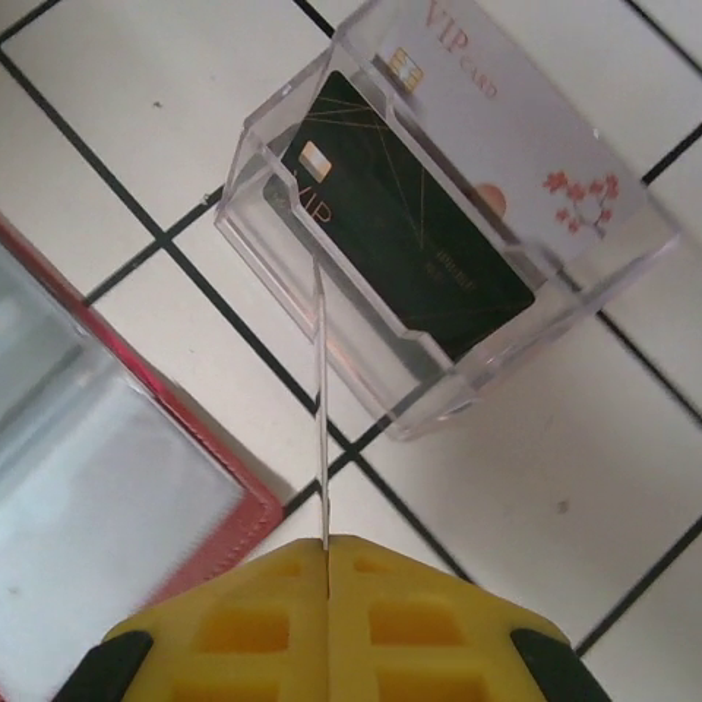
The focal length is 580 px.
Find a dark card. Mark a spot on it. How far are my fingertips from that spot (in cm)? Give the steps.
Where the fingertips would meet: pixel (326, 570), depth ≈ 9.3 cm
Dark card: pixel (367, 190), depth ≈ 17.5 cm
Ahead = object depth - fingertip depth = 17.5 - 9.3 = 8.2 cm
Right of the fingertips ≈ 1.4 cm
Down from the fingertips ≈ -8.5 cm
Distance = sqrt(ahead^2 + right^2 + down^2) = sqrt(8.2^2 + 1.4^2 + (-8.5)^2) = 11.9 cm
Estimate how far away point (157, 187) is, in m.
0.21
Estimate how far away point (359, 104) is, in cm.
16.1
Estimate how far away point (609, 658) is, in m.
0.19
